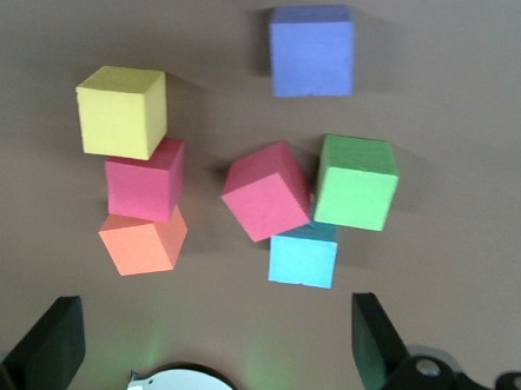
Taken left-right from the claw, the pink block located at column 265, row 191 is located 2.8cm right.
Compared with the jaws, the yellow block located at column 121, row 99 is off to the left.
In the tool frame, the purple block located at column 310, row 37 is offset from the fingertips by 5.7cm right, 11.0cm up and 18.3cm forward.
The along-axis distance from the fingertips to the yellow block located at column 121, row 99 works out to 22.1cm.
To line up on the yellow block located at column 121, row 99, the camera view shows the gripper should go up.
